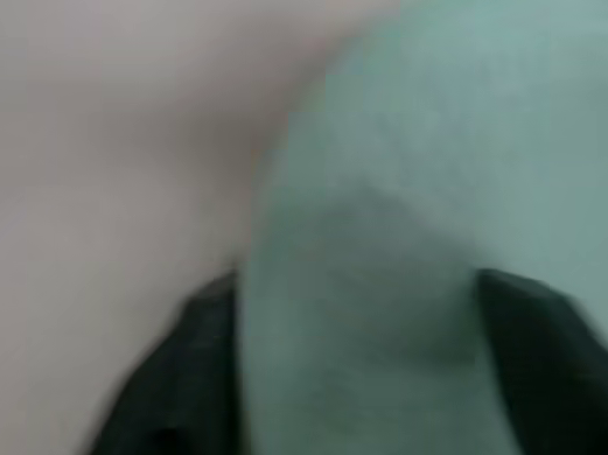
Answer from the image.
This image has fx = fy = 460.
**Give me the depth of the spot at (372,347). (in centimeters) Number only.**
9.3

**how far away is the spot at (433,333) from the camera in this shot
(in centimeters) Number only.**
9.5

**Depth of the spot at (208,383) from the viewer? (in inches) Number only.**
2.7

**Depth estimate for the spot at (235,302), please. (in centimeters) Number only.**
8.1

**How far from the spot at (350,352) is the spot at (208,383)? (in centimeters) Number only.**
3.4

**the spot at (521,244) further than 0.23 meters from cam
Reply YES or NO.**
NO

